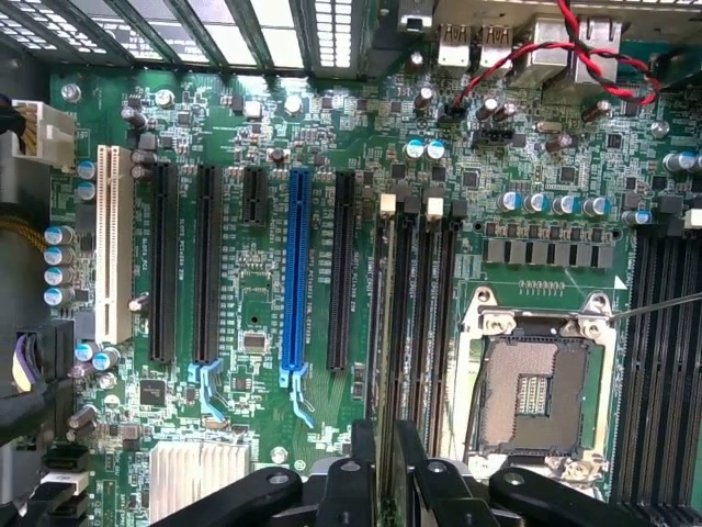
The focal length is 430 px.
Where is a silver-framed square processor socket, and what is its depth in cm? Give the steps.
Pixel: (536, 395)
Opposite edges: (449, 379), (610, 391)
Size in pixels = √((610 − 449)² + (391 − 379)²) = 161 px
Actual size ≈ 8.0 cm
Distance from the camera = focal length × actual size / size in pixels = 430 × 8.0 / 161 = 21.4 cm
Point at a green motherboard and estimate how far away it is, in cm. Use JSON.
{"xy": [362, 131], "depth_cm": 19.9}
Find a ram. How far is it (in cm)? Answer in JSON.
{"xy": [384, 331], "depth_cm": 20.2}
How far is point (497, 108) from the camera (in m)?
0.197
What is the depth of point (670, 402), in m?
0.209
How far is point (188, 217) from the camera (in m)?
0.200
